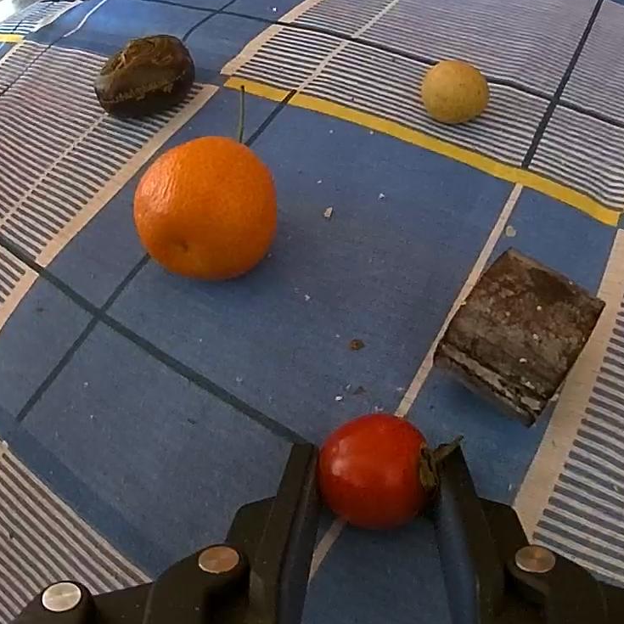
Prompt: Am I right that the small red fruit at (378, 477) is wider than 4 cm?
Response: no

Prompt: What distance separates the small orange fruit at (208, 197) from the camera? No need to be exact.
Response: 12 cm

Prompt: So how far is the small orange fruit at (208, 197) from the small red fruit at (378, 477)? No need to be exact.
Response: 8 cm

